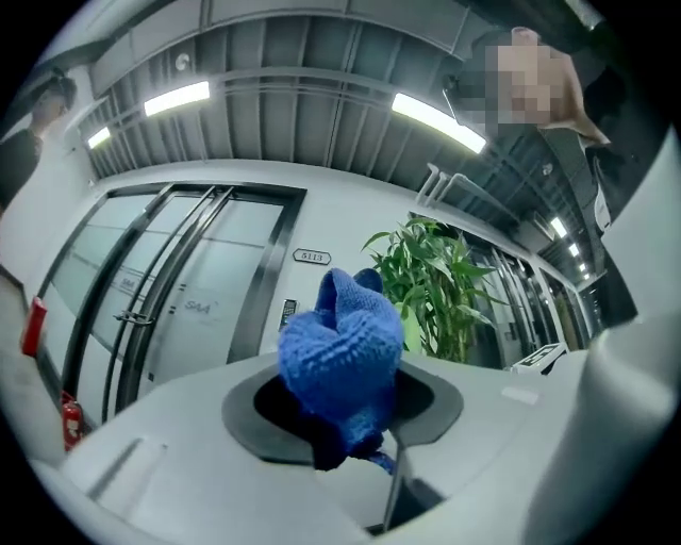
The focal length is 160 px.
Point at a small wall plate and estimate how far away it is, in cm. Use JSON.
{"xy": [310, 257], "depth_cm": 110.4}
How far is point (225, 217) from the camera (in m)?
1.23
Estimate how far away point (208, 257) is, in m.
1.00
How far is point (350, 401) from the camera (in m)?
0.06
